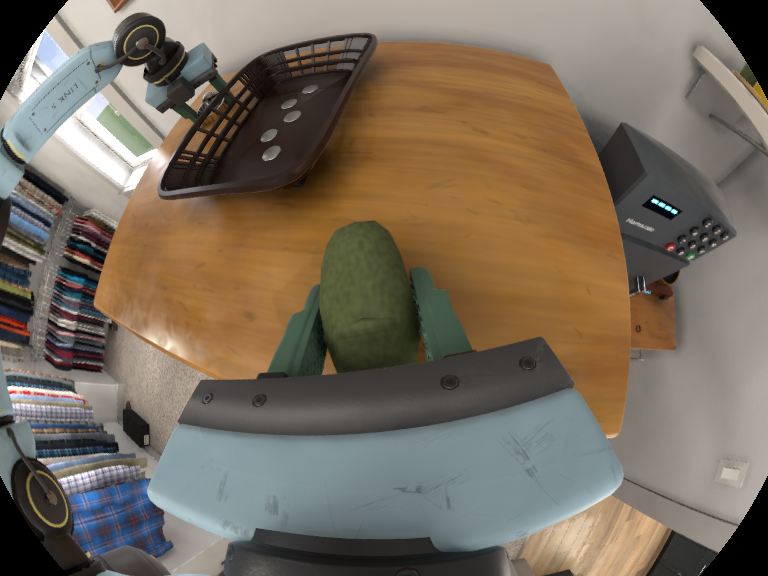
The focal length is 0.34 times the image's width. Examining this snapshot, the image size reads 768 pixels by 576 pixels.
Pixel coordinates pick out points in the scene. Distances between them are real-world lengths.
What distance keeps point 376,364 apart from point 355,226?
68 mm

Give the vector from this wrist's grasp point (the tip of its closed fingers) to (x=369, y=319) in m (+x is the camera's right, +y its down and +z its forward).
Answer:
(0.002, 0.012, -0.049)

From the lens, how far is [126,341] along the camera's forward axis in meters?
1.64

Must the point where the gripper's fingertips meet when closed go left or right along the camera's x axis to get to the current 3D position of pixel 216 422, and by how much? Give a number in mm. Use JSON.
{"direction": "left", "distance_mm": 38}

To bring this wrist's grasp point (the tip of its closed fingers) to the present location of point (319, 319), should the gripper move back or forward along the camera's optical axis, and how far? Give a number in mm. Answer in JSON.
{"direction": "back", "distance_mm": 30}

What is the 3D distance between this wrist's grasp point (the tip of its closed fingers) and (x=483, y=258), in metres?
0.10

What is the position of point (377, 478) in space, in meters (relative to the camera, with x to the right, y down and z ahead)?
(-0.001, 0.035, 0.039)

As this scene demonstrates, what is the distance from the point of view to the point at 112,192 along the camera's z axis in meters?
0.96

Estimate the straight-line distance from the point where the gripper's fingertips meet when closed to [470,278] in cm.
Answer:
8.2

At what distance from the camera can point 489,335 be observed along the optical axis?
175 mm

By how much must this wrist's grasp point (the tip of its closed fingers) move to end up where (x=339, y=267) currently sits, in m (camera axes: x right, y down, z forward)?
(-0.012, -0.010, -0.037)

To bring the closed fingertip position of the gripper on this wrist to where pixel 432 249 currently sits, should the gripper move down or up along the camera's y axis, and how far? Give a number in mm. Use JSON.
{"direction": "up", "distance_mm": 31}

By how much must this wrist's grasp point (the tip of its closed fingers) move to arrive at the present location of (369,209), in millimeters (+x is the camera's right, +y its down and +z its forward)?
(-5, -69, 62)

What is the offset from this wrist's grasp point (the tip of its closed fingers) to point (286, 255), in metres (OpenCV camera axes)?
(-0.077, -0.029, 0.059)

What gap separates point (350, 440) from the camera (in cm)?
4.7

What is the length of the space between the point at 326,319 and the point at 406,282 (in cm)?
4.1

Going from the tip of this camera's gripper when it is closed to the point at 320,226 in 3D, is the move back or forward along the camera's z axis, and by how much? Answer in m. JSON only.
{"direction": "forward", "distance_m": 0.063}

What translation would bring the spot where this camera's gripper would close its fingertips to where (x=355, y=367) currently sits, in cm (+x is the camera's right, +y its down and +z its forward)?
(-0.4, 3.2, -4.9)

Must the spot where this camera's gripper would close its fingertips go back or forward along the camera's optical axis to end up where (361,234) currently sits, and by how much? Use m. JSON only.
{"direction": "back", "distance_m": 0.031}

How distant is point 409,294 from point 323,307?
0.04 meters
